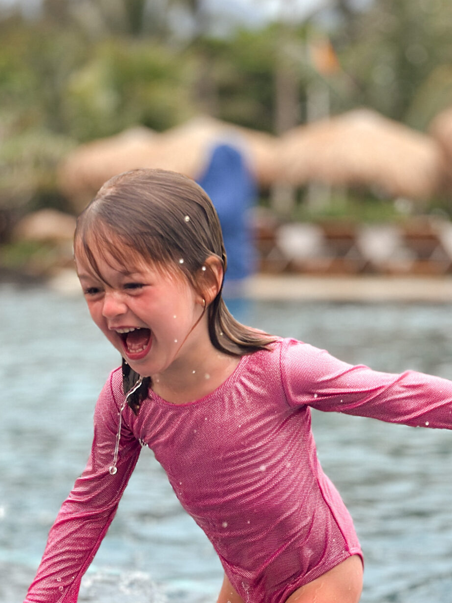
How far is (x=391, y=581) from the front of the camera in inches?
206

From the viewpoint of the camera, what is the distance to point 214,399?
2.58 metres

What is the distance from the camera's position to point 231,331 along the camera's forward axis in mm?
2624

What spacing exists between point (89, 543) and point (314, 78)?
106 ft

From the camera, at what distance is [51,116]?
31384 mm

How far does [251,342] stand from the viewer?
8.62 feet

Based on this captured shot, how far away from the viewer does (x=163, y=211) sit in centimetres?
244

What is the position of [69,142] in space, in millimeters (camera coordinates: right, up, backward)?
(-3563, 3597, -29779)

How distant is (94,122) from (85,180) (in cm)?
537

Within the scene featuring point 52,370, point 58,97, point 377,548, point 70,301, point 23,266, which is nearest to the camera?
point 377,548

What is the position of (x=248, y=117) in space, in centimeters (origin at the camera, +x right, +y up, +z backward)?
(73, 562, -3959)

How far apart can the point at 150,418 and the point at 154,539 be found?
138 inches

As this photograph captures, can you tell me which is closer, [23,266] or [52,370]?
[52,370]

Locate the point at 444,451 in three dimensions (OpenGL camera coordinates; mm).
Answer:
(1407, -960, -8028)

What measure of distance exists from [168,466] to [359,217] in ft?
94.2

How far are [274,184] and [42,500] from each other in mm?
23291

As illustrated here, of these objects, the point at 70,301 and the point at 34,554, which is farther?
the point at 70,301

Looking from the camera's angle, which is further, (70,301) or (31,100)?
(31,100)

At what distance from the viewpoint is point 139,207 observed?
243 centimetres

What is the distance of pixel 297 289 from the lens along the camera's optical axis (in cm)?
1981

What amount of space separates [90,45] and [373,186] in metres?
18.9

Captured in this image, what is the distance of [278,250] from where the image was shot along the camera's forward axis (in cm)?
2271

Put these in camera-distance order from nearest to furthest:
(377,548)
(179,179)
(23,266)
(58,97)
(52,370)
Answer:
(179,179) → (377,548) → (52,370) → (23,266) → (58,97)
